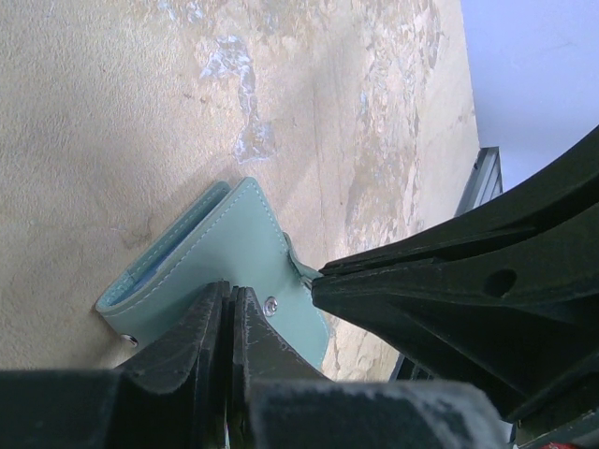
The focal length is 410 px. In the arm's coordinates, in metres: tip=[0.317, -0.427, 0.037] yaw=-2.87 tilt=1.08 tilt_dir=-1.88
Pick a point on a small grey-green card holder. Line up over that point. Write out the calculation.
Small grey-green card holder: pixel (225, 243)
Going straight down, the gripper lands at: (187, 284)
Error right in the picture ≈ 0.002 m
Error up in the picture ≈ 0.018 m
Picture right, in the arm's axes = (cos(yaw), sin(yaw)) = (cos(-2.87), sin(-2.87)) = (-0.963, -0.268)
Picture up, in the arm's axes = (-sin(yaw), cos(yaw)) = (0.268, -0.963)
Move = error right × picture right + error up × picture up = 0.002 × (-0.963, -0.268) + 0.018 × (0.268, -0.963) = (0.003, -0.018) m
New position = tip + move = (0.317, -0.427) + (0.003, -0.018) = (0.320, -0.445) m
Distance to move = √(0.003² + (-0.018)²) = 0.018 m
Lined up to begin with (within 0.02 m)? 0.018 < 0.02, so yes
